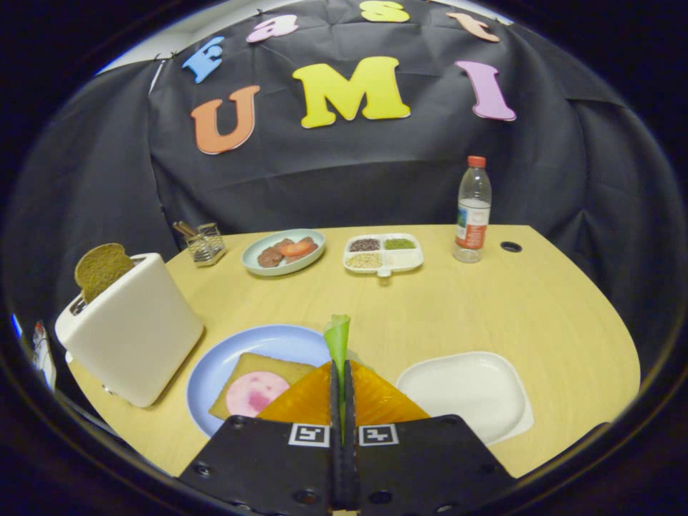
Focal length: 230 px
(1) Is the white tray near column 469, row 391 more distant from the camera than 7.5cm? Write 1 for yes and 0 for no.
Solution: 1
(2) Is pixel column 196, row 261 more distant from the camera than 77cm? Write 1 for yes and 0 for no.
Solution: 0
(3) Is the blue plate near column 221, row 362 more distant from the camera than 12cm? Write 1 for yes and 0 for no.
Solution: 1
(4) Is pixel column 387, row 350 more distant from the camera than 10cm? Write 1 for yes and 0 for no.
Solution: 1
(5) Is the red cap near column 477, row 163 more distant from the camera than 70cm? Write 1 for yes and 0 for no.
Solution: 0
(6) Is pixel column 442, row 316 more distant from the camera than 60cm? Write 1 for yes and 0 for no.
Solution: 0
